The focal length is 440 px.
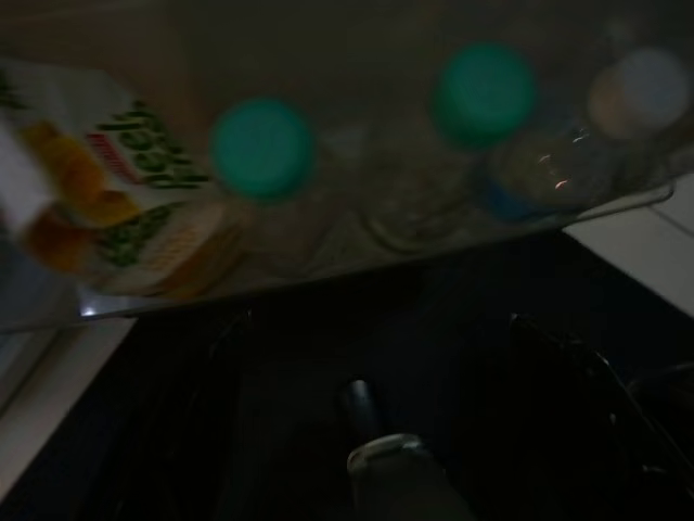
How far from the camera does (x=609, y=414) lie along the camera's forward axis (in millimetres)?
73

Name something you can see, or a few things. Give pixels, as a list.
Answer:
- printed carton [120,207]
